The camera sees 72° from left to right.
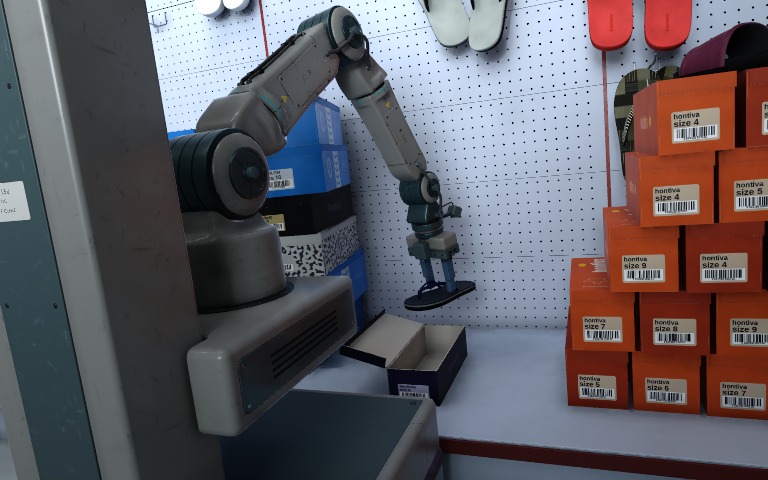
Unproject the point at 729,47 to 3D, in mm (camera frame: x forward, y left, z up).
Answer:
(882, -580, 323)

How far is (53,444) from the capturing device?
47.7 cm

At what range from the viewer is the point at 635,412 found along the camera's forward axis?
91.3 cm

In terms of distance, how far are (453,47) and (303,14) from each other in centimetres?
43.4

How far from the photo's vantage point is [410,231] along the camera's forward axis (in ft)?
4.738

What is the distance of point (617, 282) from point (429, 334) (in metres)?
0.511

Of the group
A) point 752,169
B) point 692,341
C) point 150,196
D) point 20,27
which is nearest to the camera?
point 20,27

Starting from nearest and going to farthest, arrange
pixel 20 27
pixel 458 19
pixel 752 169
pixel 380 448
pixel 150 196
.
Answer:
pixel 20 27 < pixel 150 196 < pixel 380 448 < pixel 752 169 < pixel 458 19

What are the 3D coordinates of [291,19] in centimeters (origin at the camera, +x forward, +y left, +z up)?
(145.4, 25.6, 61.0)

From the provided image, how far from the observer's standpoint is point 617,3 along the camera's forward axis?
1.077 metres

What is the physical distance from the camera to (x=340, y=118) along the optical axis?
145.5 centimetres

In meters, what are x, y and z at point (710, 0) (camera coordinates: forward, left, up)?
(1.113, -0.691, 0.507)

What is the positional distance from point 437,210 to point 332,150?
0.301 m

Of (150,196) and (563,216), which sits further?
(563,216)

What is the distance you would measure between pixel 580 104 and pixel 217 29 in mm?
1041

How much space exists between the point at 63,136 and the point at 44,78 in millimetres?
45

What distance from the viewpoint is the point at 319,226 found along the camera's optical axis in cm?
118.8

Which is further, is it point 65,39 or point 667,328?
point 667,328

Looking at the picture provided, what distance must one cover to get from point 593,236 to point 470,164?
350 millimetres

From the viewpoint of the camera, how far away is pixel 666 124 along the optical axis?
0.790 m

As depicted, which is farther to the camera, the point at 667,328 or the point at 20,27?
the point at 667,328

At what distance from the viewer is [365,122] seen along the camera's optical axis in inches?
40.37

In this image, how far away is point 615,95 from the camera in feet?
3.702
